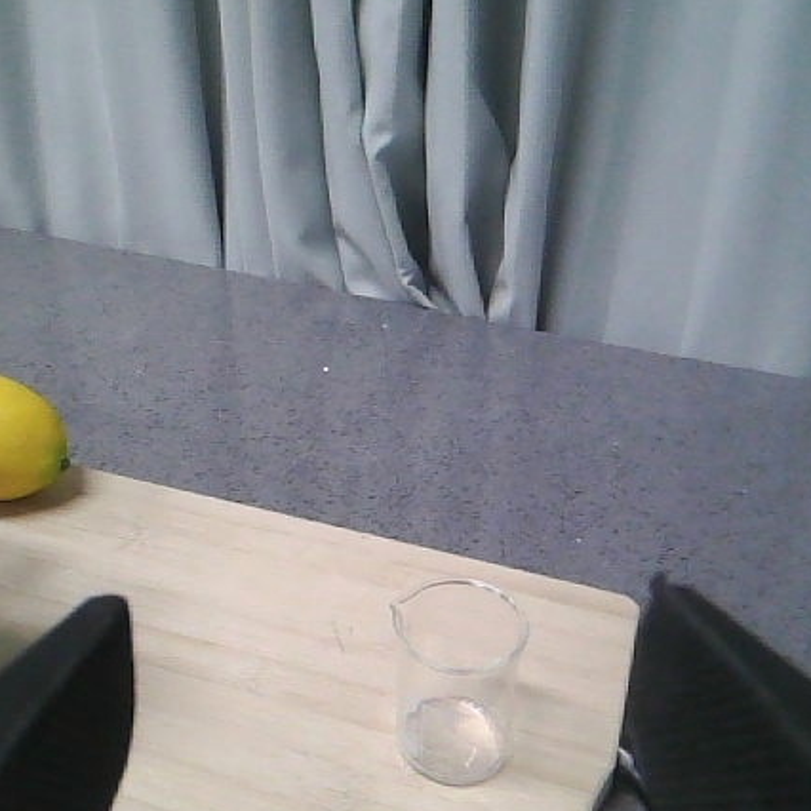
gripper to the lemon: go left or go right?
left
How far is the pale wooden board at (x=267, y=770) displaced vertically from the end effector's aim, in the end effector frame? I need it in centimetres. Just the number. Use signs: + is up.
-17.9
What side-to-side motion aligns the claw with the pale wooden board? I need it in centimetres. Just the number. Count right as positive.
-4.7
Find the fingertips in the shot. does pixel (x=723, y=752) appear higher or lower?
lower
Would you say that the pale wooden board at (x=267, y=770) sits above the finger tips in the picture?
no
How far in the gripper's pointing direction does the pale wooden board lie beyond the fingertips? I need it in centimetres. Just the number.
17.9
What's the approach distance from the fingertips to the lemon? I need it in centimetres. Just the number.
32.4
